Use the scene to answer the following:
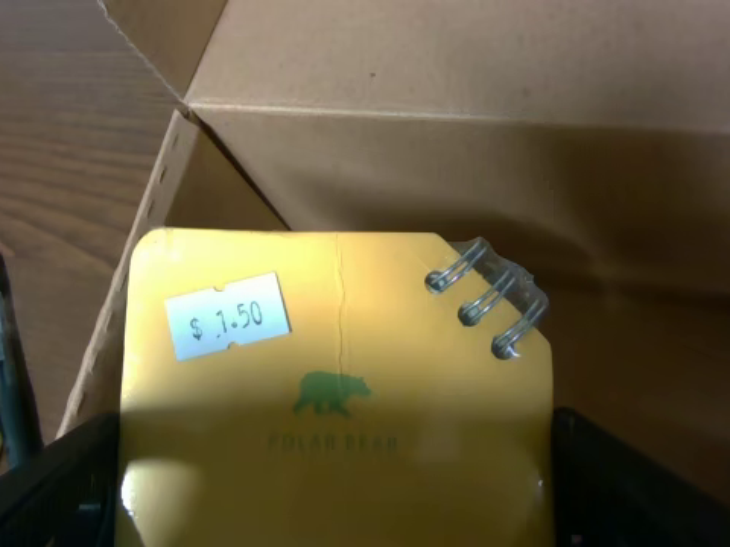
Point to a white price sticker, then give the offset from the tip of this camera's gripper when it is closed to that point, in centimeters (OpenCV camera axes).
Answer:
[227,318], offset (-1.7, -2.6, -0.8)

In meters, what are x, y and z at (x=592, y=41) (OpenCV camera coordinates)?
(0.052, -0.053, 0.116)

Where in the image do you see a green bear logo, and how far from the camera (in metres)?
(332, 394), 0.084 metres

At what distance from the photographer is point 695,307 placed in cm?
18.5

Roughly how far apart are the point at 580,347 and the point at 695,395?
38 millimetres

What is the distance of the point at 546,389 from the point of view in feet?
0.285

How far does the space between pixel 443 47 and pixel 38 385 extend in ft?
0.766

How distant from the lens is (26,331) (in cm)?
23.9

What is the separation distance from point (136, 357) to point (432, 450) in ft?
0.175

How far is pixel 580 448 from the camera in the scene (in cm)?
7.9

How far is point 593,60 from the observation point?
0.375ft

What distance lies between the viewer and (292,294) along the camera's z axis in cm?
8.8

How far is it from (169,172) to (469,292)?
90mm

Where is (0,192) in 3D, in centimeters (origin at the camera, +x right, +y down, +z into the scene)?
(-21.7, -4.8, 27.5)

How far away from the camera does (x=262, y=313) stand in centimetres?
8.7

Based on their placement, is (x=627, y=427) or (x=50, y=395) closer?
(x=627, y=427)

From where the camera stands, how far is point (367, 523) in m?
0.080

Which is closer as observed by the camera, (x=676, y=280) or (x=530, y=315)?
(x=530, y=315)
